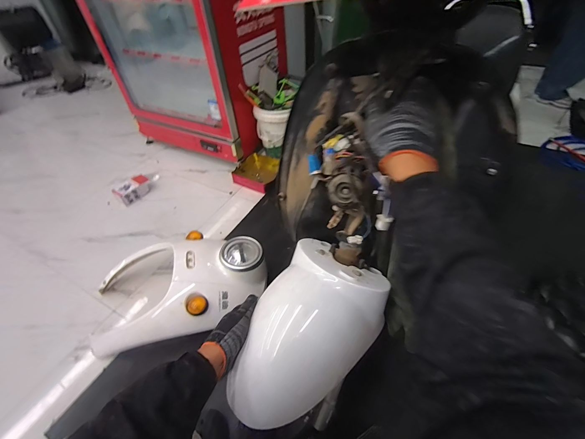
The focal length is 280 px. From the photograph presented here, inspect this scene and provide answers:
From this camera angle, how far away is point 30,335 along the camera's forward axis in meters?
1.072

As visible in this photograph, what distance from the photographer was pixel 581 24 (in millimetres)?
1723

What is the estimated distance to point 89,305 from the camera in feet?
3.956

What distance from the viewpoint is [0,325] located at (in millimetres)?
1131

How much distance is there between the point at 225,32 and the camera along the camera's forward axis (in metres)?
1.265

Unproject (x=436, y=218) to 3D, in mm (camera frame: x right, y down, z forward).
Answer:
(154, -1, 298)

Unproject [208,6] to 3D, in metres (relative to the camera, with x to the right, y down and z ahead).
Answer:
(-0.352, -0.893, 1.165)

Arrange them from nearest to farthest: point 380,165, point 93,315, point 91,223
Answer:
point 380,165, point 93,315, point 91,223

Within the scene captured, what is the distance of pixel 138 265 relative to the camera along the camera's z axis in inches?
48.49

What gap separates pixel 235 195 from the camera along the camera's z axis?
1.567 meters

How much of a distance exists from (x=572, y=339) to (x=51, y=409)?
1561 mm

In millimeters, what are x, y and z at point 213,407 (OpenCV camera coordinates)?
(-234, 557, 823)

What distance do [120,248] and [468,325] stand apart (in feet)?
4.884

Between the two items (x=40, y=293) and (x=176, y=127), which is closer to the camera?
(x=40, y=293)

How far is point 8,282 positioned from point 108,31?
62.05 inches

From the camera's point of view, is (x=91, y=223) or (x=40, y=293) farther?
(x=91, y=223)

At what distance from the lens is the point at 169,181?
165.2cm

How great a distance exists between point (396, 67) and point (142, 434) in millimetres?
620

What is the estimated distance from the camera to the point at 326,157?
484mm

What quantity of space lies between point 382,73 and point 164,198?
4.611ft

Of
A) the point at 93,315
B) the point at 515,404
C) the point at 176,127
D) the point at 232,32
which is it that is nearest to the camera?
the point at 515,404

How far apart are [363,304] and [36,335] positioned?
1.271 metres

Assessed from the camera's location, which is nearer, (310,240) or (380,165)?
(380,165)
